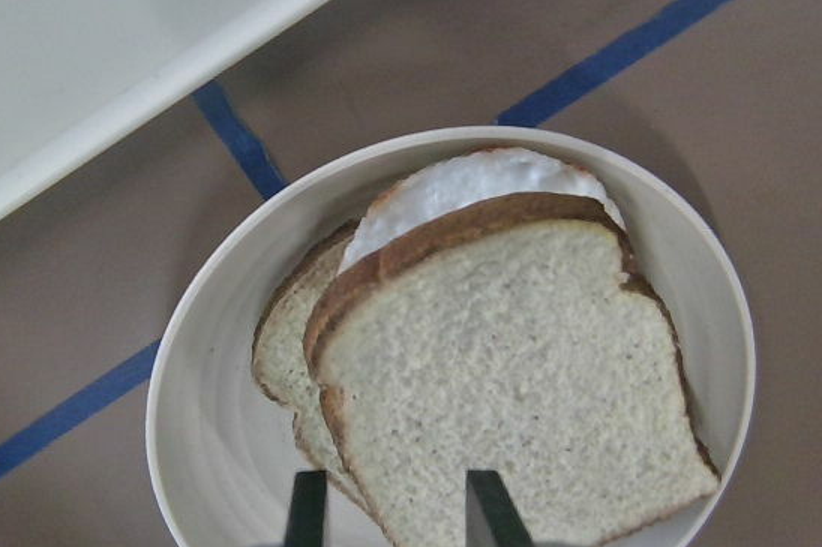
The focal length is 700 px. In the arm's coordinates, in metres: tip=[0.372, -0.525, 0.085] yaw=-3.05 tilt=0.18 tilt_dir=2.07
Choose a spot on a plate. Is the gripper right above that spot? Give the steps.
Plate: at (224, 456)
Going straight down, the gripper lands at: (375, 422)
Error right in the picture ~ -0.049 m
Error up in the picture ~ -0.029 m
Picture right, in the arm's axes = (cos(yaw), sin(yaw)) = (cos(-3.05), sin(-3.05)) = (-0.996, -0.091)
Picture up, in the arm's axes = (-sin(yaw), cos(yaw)) = (0.091, -0.996)
Move = error right * picture right + error up * picture up = -0.049 * (-0.996, -0.091) + (-0.029) * (0.091, -0.996) = (0.046, 0.033) m
New position = tip + move = (0.372, -0.525) + (0.046, 0.033) = (0.418, -0.492) m
Distance to move = sqrt(0.046**2 + 0.033**2) = 0.057 m
Lined up (within 0.02 m)? 0.057 >= 0.02, so no
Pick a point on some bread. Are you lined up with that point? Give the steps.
Bread: at (500, 340)
Going straight down, the gripper lands at: (375, 422)
Error right in the picture ~ 0.034 m
Error up in the picture ~ 0.026 m
Picture right, in the arm's axes = (cos(yaw), sin(yaw)) = (cos(-3.05), sin(-3.05)) = (-0.996, -0.091)
Picture up, in the arm's axes = (-sin(yaw), cos(yaw)) = (0.091, -0.996)
Move = error right * picture right + error up * picture up = 0.034 * (-0.996, -0.091) + 0.026 * (0.091, -0.996) = (-0.031, -0.029) m
New position = tip + move = (0.372, -0.525) + (-0.031, -0.029) = (0.341, -0.554) m
Distance to move = sqrt((-0.031)**2 + (-0.029)**2) = 0.042 m
Lined up (within 0.02 m)? 0.042 >= 0.02, so no
